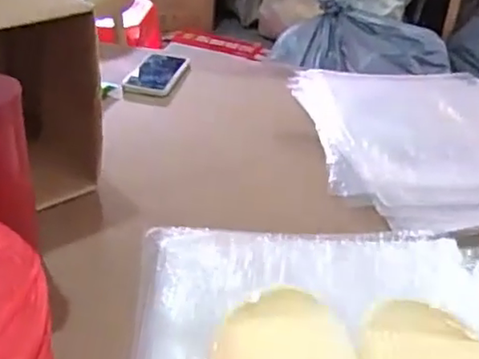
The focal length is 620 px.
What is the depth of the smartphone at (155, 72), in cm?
112.1
